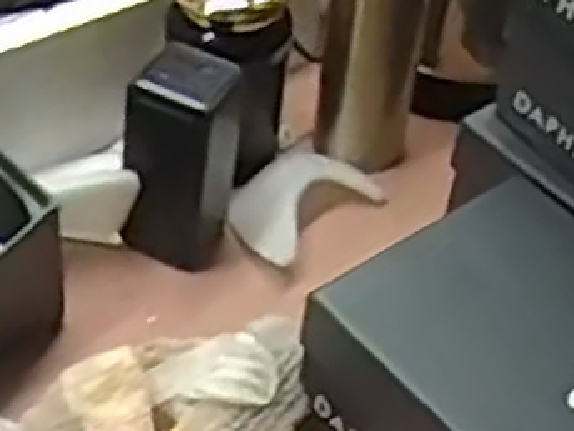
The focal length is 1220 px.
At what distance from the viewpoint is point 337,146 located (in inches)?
32.22

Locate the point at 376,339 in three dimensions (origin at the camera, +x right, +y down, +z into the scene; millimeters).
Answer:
(43, 60, 590)

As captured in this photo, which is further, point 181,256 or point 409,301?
point 181,256

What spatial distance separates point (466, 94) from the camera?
815mm

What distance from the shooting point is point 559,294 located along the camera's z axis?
63.4 cm

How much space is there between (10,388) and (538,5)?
36.0 centimetres

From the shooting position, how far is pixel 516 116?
711 millimetres

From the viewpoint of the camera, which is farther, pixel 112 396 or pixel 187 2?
pixel 187 2

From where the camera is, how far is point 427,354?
1.915 ft

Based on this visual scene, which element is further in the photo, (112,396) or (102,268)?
(102,268)

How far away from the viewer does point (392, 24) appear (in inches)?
29.40

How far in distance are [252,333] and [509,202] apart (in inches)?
6.26

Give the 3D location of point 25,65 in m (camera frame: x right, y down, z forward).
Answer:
(-0.165, -0.094, 0.769)

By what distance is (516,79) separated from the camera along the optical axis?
0.71m

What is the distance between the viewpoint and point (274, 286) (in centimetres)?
74.2

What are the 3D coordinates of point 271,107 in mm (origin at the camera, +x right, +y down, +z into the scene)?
(-10, -69, 781)

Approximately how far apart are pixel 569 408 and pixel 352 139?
0.950 feet

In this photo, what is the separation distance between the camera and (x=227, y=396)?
2.053ft

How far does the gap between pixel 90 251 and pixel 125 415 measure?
152 millimetres

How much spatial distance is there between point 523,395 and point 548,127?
7.16 inches

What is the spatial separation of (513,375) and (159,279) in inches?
9.84
